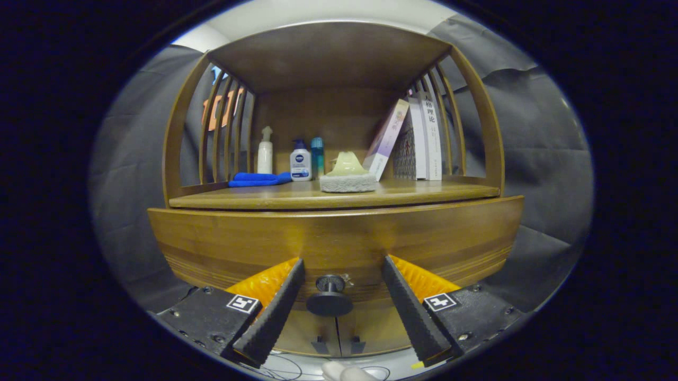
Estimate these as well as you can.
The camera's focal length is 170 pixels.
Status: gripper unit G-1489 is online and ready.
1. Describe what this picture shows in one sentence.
A fisheye view shows a two-jaw gripper in front of a wooden cabinet with a knobbed drawer and an open shelf holding bottles, a blue cloth and books.
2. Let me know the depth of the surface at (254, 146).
49.3 centimetres.
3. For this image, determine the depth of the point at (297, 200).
16.4 centimetres.
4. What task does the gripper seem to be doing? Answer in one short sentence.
It seems to be reaching for the knob to open or close the drawer.
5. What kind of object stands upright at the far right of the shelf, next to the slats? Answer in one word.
Book
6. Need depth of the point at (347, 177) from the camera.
19.3 centimetres.
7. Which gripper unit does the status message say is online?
Unit G-1489
